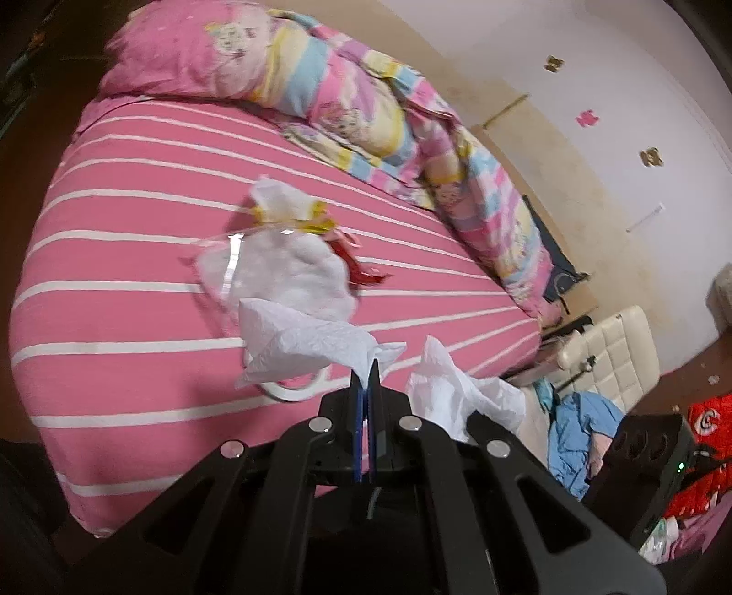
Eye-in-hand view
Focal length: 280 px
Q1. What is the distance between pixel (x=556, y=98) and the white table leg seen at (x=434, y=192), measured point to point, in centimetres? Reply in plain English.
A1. I don't see a white table leg.

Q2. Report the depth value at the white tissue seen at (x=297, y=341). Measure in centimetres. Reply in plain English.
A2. The white tissue seen at (x=297, y=341) sits about 12.6 centimeters away.

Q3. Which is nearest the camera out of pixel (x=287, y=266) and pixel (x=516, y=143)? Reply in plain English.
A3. The closer one is pixel (x=287, y=266).

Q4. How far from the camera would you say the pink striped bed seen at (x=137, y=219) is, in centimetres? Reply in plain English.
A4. It's 24.1 centimeters away.

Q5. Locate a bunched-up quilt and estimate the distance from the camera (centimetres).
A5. (x=366, y=105), 56.5 centimeters

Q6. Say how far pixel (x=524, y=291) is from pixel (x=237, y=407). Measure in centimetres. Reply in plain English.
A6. ~113.1 centimeters

